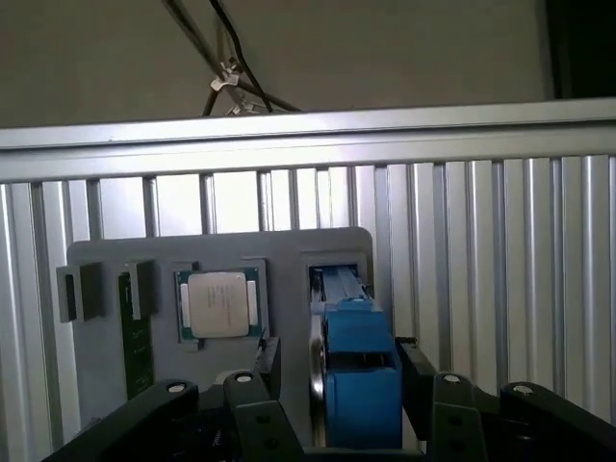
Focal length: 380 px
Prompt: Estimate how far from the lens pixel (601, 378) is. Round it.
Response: 26cm

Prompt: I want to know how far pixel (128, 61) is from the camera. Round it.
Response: 103cm

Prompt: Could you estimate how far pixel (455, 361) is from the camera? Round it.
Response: 26cm

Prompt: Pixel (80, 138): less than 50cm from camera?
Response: Yes

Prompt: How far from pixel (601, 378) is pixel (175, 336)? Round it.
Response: 30cm

